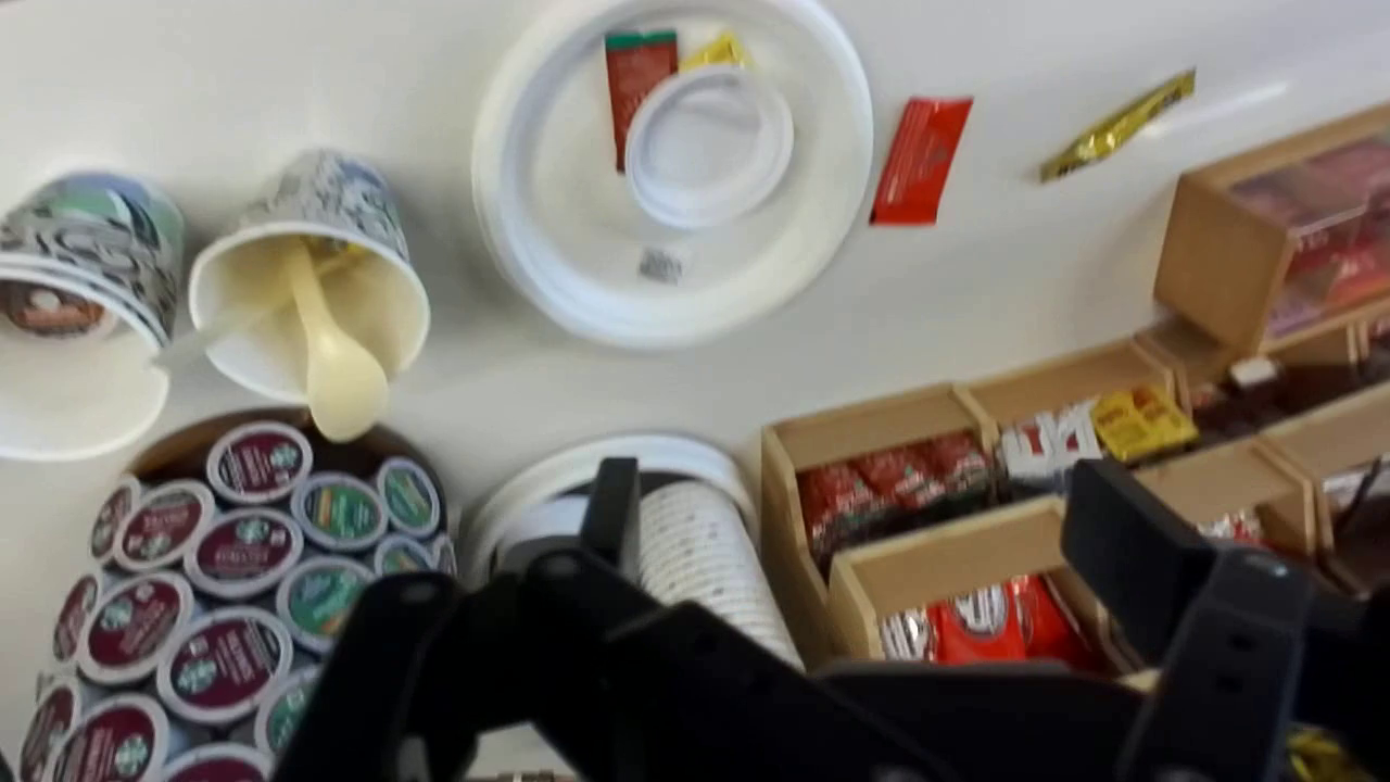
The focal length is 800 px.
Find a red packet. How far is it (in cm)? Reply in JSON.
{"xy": [934, 117], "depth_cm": 46.8}
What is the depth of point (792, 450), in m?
0.571
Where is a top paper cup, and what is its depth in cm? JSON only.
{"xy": [326, 199], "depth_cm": 33.4}
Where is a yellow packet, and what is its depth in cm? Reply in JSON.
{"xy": [1141, 421], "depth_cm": 58.7}
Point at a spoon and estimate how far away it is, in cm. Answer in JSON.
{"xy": [344, 381], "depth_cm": 33.6}
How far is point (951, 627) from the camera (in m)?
0.487
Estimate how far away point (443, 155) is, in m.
0.400
